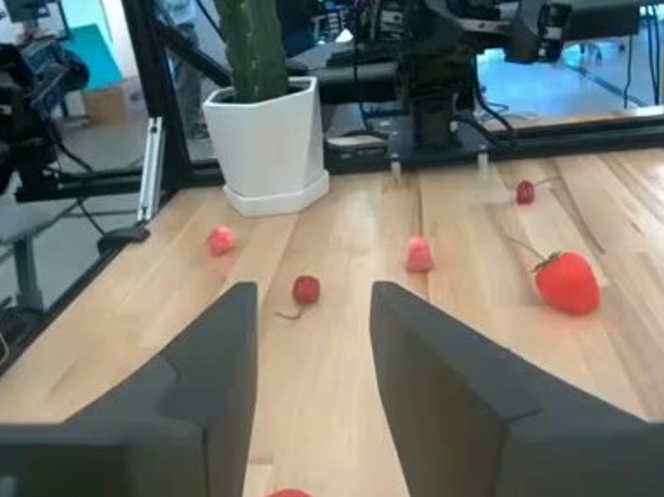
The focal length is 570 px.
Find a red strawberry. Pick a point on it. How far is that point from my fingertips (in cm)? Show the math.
Where the fingertips would meet: pixel (323, 298), depth ≈ 10.9 cm
Red strawberry: pixel (564, 275), depth ≈ 39.9 cm
Ahead = object depth - fingertip depth = 39.9 - 10.9 = 29.0 cm
Right of the fingertips ≈ 20.0 cm
Down from the fingertips ≈ 3.3 cm
Distance = √(ahead² + right² + down²) = √(29.0² + 20.0² + 3.3²) = 35.4 cm
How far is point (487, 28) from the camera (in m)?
0.534
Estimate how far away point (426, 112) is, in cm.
72.6
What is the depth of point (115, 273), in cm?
59.6
